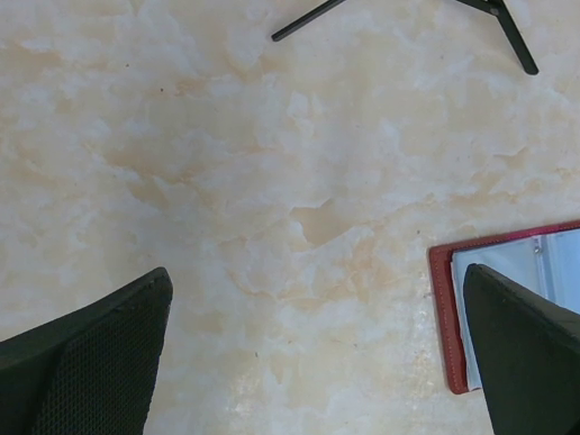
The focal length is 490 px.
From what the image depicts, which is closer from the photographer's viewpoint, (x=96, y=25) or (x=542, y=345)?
(x=542, y=345)

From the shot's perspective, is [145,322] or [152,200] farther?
[152,200]

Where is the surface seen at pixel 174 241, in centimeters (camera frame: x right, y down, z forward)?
(-7.3, 1.5, 31.7)

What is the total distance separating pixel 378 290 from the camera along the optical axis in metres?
0.331

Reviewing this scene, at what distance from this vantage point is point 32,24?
308mm

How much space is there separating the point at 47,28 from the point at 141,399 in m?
0.271

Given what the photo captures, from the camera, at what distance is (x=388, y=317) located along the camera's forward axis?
1.088 feet

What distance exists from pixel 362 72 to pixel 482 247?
0.147 metres

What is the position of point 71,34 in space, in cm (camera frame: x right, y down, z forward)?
(-13.6, -11.5, 31.0)

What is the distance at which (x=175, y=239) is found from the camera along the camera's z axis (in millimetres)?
317

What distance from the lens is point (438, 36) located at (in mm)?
334

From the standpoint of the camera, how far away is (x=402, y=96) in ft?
1.088

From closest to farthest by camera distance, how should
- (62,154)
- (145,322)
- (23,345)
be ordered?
(23,345) → (145,322) → (62,154)

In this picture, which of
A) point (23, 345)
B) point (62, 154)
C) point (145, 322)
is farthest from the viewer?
point (62, 154)

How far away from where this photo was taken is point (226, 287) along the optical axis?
0.321 m

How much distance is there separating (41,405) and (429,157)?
11.69 inches

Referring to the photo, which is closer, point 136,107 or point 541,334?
point 541,334

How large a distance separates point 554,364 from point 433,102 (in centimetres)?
27.2

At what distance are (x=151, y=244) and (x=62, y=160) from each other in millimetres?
75

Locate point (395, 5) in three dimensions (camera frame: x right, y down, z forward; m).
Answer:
(0.073, -0.147, 0.330)

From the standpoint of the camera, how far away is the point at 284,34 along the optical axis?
0.317 metres

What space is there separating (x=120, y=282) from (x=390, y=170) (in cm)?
19.2

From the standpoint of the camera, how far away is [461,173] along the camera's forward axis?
336 millimetres
